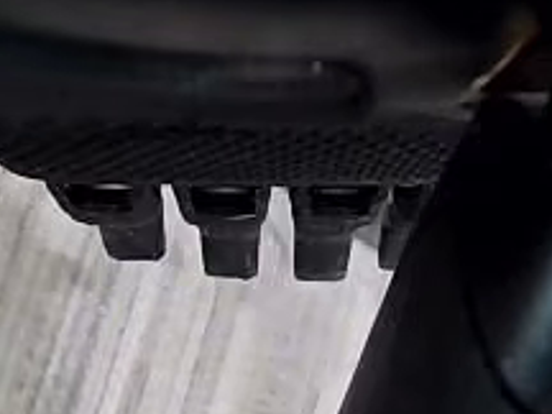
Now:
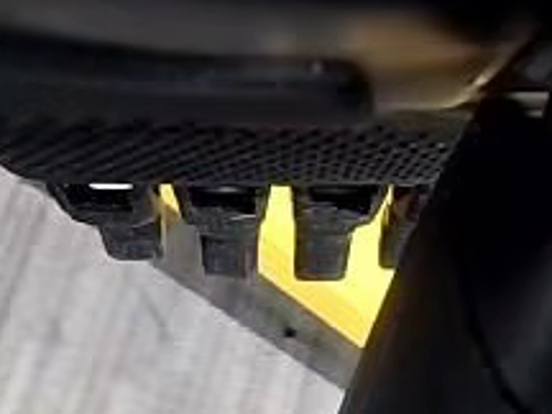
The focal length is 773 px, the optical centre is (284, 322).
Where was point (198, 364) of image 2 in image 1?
[324, 290]
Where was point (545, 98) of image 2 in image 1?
on the gripper
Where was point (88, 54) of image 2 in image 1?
on the gripper
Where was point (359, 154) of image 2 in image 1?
on the gripper
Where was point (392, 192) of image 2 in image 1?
on the gripper
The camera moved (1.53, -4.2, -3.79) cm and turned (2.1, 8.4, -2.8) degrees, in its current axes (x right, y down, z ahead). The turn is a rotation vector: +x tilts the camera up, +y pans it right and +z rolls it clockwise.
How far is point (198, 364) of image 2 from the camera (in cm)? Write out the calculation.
Match in image 1: (324, 290)
Lens distortion: small
With the camera's turn undone = (324, 290) rotated by (-2.1, -8.4, 2.8) degrees = (211, 318)
Disparity in y = 318 − 364 = -46 px
Pixels from centre = 318 − 322 = -4 px
Depth = (focal length × move down − pixels from centre × move ahead) / disparity = (773 × (-4.2) − (-4) × (-3.79)) / (-46) = (-3246.6 − 15.16) / (-46) = -3261.76 / (-46) = 70.9 cm
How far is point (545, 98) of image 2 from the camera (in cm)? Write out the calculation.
Match in image 1: it moves with the camera, so can't triangulate
Depth ≈ 6.1 cm
